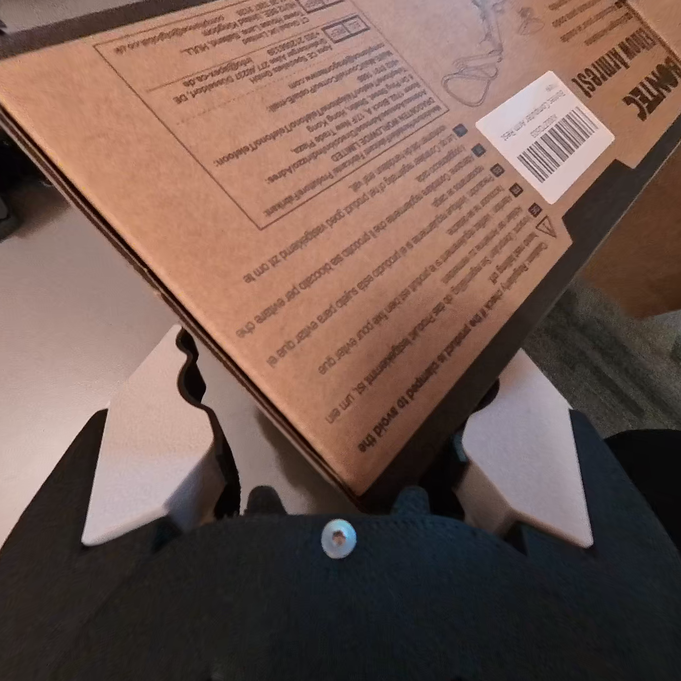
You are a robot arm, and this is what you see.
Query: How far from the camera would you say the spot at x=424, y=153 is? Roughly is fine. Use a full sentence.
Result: Along the camera's viewing axis, the spot at x=424, y=153 is 9 cm out.
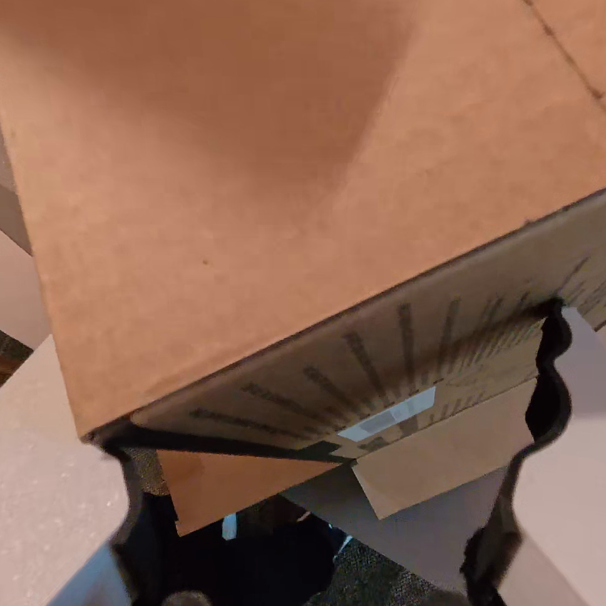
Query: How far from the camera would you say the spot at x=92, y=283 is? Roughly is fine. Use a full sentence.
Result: Along the camera's viewing axis, the spot at x=92, y=283 is 8 cm out.
